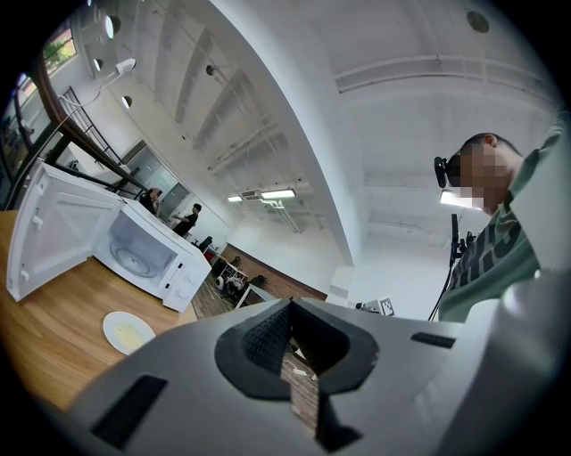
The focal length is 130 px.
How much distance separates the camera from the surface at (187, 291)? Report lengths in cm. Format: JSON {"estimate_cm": 44.0}
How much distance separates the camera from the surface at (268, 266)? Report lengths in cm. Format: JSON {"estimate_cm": 398.9}
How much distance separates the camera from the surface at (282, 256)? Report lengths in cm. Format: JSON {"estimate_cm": 389.7}
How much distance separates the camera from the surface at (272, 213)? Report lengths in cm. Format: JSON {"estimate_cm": 474.8}
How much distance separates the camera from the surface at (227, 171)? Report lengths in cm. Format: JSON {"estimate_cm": 465.2}
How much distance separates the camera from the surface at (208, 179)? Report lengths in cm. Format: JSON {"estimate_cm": 534.6}
